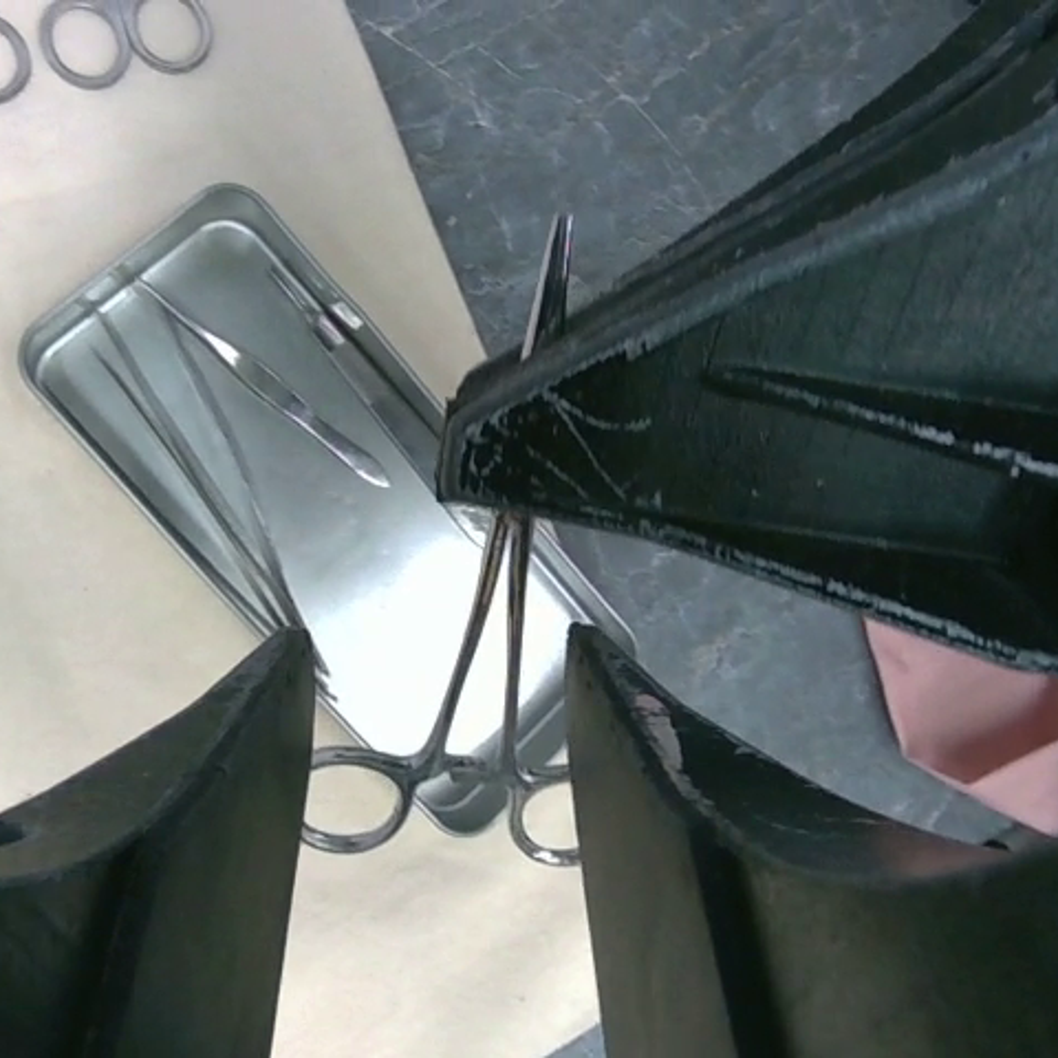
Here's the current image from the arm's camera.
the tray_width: 0.094 meters
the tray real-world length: 0.163 meters
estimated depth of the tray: 0.316 meters
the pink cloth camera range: 0.367 meters
